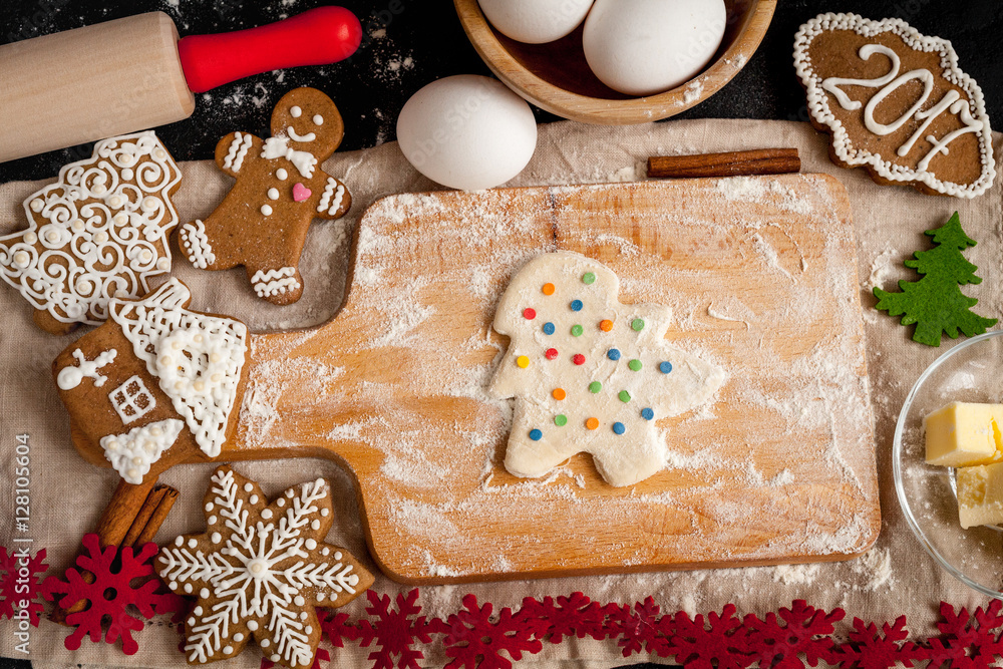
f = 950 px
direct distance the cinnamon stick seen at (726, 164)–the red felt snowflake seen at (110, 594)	34.7 cm
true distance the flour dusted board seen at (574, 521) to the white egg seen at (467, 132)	17.6 cm
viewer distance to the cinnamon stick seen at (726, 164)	44.6 cm
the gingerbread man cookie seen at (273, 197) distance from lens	44.3 cm
